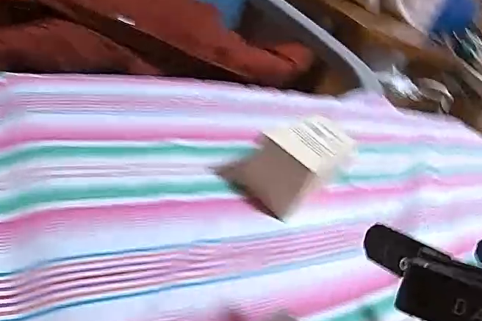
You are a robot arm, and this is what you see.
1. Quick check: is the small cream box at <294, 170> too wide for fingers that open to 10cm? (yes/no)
No.
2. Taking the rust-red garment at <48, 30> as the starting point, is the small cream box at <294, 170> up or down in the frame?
Down.
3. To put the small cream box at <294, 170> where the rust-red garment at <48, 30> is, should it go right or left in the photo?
Left.
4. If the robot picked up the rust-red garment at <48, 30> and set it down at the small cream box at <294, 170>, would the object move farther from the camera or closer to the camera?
Closer.
